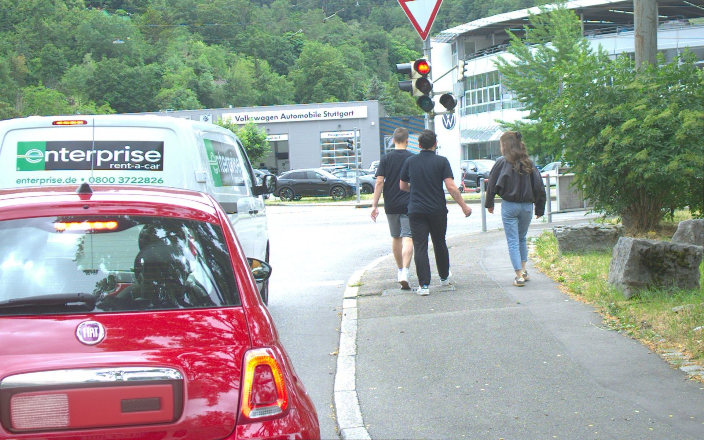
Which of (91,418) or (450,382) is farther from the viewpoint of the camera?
(450,382)

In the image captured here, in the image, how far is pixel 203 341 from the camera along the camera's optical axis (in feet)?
14.0

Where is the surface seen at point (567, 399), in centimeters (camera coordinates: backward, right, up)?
(-784, 135, -114)

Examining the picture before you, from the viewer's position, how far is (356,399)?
808 cm

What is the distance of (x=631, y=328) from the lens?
33.3 ft

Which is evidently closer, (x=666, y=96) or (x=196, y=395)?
(x=196, y=395)

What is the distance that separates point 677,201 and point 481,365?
985cm

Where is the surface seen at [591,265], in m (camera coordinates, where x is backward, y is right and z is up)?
(-14.70, 2.83, -0.58)

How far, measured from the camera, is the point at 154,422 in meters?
4.08

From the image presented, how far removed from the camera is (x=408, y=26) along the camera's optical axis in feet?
64.3

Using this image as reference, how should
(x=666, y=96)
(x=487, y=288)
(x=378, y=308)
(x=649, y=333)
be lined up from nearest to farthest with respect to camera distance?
(x=649, y=333), (x=378, y=308), (x=487, y=288), (x=666, y=96)

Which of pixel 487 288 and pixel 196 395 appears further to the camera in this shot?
pixel 487 288

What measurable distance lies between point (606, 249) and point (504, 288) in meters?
2.60

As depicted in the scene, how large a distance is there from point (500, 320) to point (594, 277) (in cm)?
280

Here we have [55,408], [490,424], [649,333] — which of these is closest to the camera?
[55,408]

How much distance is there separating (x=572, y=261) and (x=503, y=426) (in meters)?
8.44

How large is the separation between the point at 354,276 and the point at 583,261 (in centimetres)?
343

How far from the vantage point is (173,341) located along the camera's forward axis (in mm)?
4242

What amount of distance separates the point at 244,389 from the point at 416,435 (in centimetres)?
298

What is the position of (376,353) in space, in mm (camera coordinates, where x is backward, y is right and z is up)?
(-9885, 211, -1076)

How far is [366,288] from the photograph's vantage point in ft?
47.6

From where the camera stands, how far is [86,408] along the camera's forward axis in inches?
160

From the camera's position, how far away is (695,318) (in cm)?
1008
